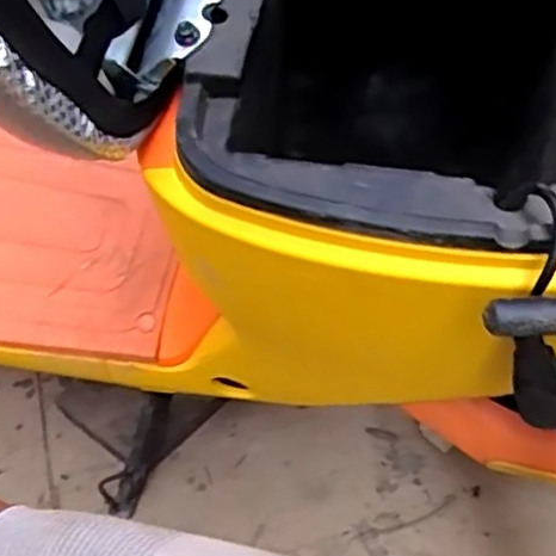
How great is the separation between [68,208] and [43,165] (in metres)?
0.061

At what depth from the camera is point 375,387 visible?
60.8 cm

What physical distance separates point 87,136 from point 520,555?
66.0cm

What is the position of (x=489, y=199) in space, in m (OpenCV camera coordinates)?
(0.115, -0.042, 0.416)

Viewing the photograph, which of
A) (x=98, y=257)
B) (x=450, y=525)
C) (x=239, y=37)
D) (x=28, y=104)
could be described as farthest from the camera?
(x=450, y=525)

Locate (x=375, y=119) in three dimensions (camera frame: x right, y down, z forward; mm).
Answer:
(84, -135, 665)

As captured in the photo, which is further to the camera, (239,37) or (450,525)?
(450,525)

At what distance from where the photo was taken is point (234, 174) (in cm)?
43.1

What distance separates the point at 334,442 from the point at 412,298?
537 mm

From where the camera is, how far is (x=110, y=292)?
30.04 inches

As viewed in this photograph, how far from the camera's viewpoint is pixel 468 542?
84.1cm

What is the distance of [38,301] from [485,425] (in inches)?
17.41

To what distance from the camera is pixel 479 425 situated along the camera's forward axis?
2.289 ft

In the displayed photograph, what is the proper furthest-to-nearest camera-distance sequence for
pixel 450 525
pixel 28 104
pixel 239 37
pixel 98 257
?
pixel 450 525
pixel 98 257
pixel 239 37
pixel 28 104

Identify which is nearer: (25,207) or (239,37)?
(239,37)

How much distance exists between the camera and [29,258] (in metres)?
0.780

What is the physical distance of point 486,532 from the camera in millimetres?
846

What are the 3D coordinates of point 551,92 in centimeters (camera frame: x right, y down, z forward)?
(17.5, -11.8, 49.1)

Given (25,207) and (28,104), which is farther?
(25,207)

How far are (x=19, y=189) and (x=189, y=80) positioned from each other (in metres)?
0.418

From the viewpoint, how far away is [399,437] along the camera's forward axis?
0.948 m

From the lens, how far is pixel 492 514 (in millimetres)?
864

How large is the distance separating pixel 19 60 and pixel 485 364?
329mm
